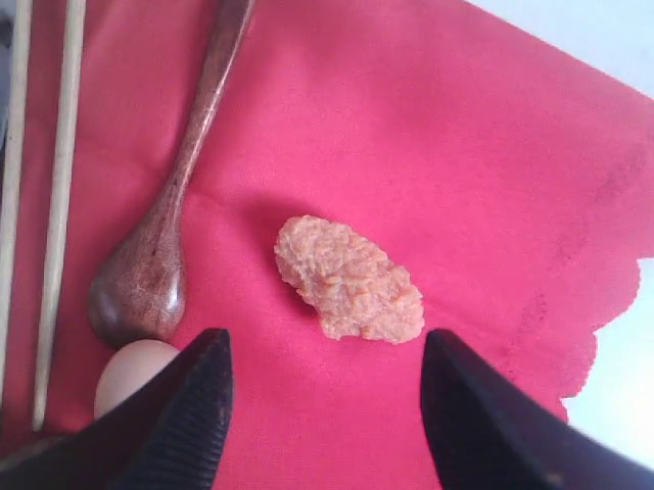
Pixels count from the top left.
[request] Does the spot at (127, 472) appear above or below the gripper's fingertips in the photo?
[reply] below
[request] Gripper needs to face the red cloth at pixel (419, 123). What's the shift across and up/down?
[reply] right by 0.042m, then up by 0.038m
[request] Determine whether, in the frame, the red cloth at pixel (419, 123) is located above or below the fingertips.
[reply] above
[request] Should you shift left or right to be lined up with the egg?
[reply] left
